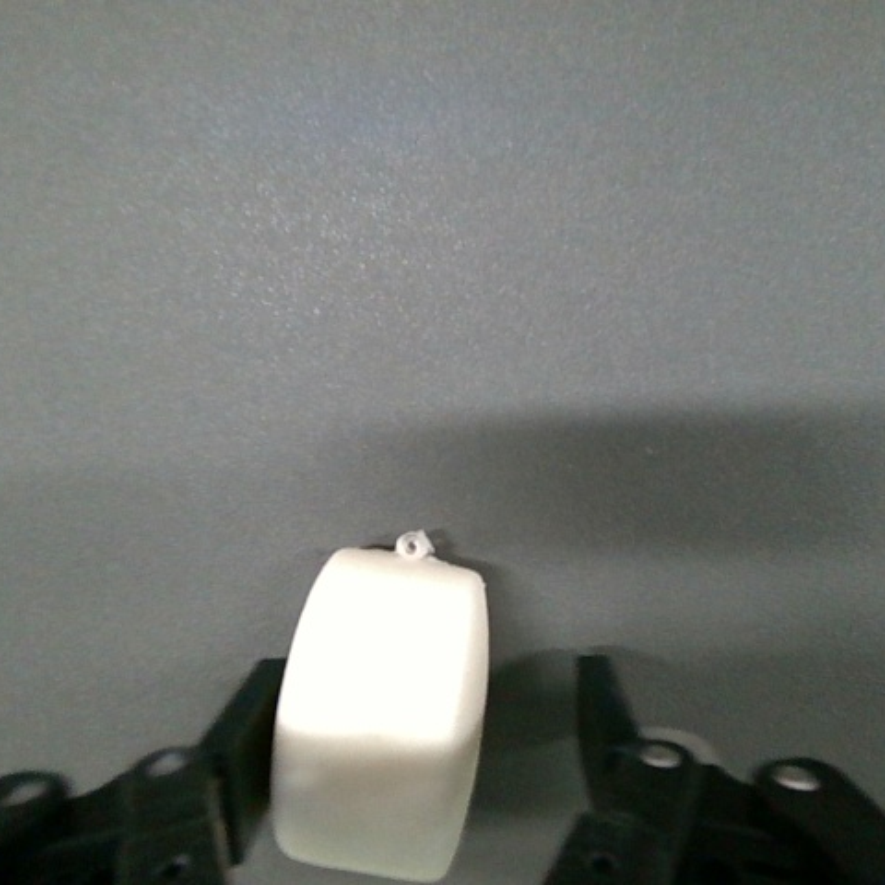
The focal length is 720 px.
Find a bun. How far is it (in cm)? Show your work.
Location: (378, 727)
Endpoints: (279, 697), (481, 729)
Span in pixels = sqrt((481 - 279)^2 + (729 - 697)^2) = 205 px
Actual span: about 3.6 cm
Distance from the camera = focal length * actual span / span in pixels = 720 * 3.6 / 205 = 12.6 cm
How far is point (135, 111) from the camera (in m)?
0.149
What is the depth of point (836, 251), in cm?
14.3
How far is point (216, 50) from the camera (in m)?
0.146
